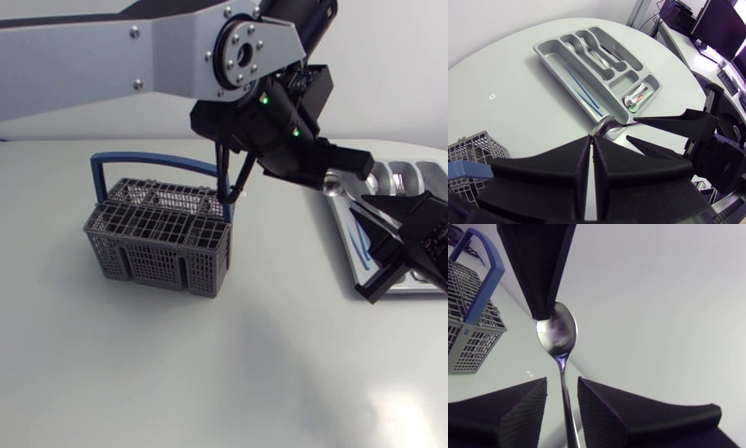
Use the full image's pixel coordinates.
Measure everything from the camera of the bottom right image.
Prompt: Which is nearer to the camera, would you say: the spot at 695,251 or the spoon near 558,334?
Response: The spoon near 558,334.

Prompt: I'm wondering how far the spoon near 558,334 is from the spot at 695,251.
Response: 69.0 cm.

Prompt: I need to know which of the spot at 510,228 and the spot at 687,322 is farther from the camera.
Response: The spot at 687,322.

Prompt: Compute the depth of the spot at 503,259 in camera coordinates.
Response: 79.8 cm.

